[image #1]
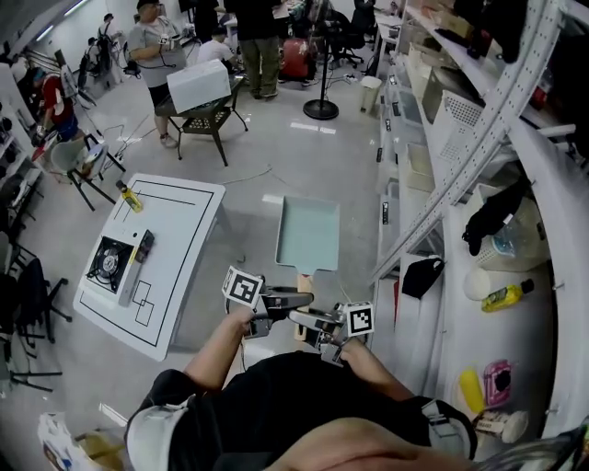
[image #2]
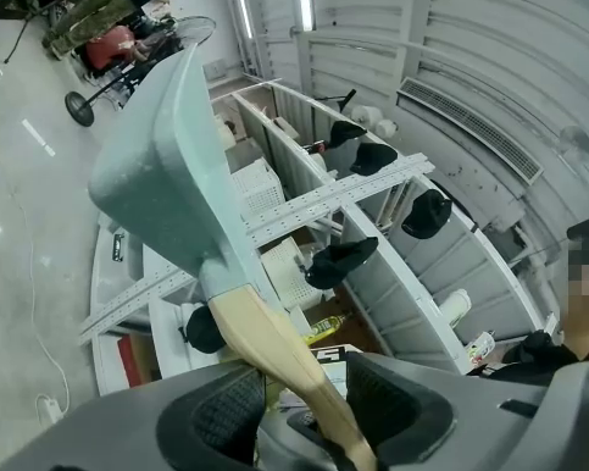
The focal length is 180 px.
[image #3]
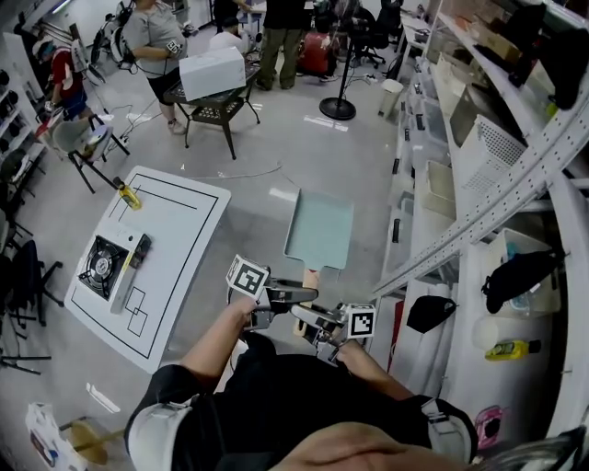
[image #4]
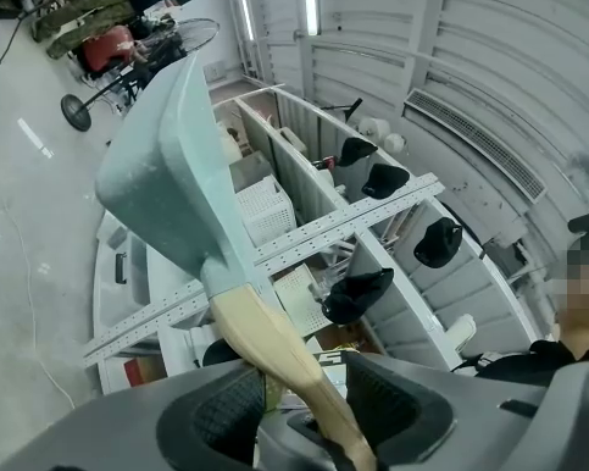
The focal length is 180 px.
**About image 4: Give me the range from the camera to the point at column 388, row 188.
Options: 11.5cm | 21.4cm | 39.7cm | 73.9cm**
73.9cm

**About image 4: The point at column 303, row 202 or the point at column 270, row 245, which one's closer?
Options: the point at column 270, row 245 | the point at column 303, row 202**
the point at column 270, row 245

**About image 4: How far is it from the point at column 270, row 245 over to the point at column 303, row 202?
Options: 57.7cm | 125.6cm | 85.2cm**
57.7cm

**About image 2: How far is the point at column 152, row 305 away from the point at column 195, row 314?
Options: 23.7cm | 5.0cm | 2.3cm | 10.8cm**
23.7cm

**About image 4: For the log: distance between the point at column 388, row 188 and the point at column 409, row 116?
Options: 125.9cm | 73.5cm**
125.9cm

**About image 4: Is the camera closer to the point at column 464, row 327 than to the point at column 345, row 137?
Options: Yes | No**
Yes

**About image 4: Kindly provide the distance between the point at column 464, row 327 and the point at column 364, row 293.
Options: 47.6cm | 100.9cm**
47.6cm

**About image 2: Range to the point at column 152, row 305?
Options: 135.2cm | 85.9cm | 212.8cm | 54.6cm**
54.6cm

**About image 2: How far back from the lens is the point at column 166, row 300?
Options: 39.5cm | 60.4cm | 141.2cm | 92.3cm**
60.4cm

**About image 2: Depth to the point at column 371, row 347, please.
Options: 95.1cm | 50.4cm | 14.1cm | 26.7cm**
95.1cm

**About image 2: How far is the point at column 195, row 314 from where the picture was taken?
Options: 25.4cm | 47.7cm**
47.7cm

